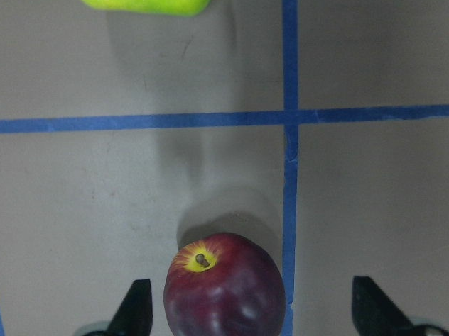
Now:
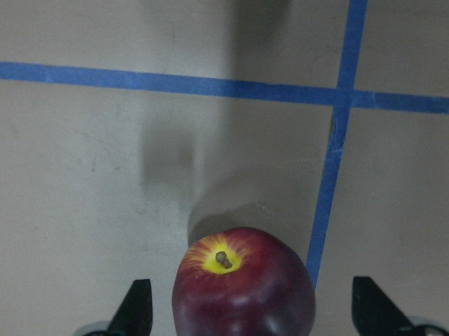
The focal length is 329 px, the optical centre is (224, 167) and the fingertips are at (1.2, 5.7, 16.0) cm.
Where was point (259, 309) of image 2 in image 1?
[232, 298]
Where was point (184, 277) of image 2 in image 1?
[171, 278]
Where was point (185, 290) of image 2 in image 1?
[171, 288]
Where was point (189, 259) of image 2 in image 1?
[175, 262]
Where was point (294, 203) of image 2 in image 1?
[264, 208]
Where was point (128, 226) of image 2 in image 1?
[127, 241]
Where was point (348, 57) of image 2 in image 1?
[289, 84]
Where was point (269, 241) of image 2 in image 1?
[239, 241]
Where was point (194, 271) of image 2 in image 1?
[178, 271]
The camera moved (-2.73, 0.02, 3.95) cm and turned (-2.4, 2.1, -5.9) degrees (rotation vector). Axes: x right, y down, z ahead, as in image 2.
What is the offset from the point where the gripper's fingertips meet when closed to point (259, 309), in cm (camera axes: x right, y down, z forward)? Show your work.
Same point in image 1: (232, 298)
Lens distortion: small
Corrected for the turn = (232, 298) rotated by (2.4, -2.1, 5.9) degrees = (207, 282)
Parallax in x = 207 - 259 = -52 px
Pixels from centre = 207 - 224 = -17 px
Depth = (focal length * move right - pixels from centre * move ahead) / parallax = (329 * (-2.73) - (-17) * 3.95) / (-52) = (-898.17 - (-67.15)) / (-52) = -831.02 / (-52) = 16.0 cm
Right of the camera = (x - centre x) * depth / focal length = (259 - 224) * 16.0 / 329 = 1.7 cm
Down from the camera = (y - centre y) * depth / focal length = (309 - 167) * 16.0 / 329 = 6.9 cm
Offset = (right, down, depth) - fingertips = (1.7, 6.9, 16.0) - (1.2, 5.7, 16.0) = (0.5, 1.2, 0.0) cm
Is that point where the fingertips would close? maybe
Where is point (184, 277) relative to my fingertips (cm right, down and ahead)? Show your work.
Same point in image 1: (171, 278)
Lens distortion: small
Corrected for the turn = (171, 278) rotated by (2.4, -2.1, 5.9) degrees = (149, 257)
Parallax in x = 149 - 184 = -35 px
Pixels from centre = 149 - 224 = -75 px
Depth = (focal length * move right - pixels from centre * move ahead) / parallax = (329 * (-2.73) - (-75) * 3.95) / (-35) = (-898.17 - (-296.25)) / (-35) = -601.92 / (-35) = 17.2 cm
Right of the camera = (x - centre x) * depth / focal length = (184 - 224) * 17.2 / 329 = -2.1 cm
Down from the camera = (y - centre y) * depth / focal length = (277 - 167) * 17.2 / 329 = 5.8 cm
Offset = (right, down, depth) - fingertips = (-2.1, 5.8, 17.2) - (1.2, 5.7, 16.0) = (-3.3, 0.1, 1.2) cm
Is that point where the fingertips would close? maybe
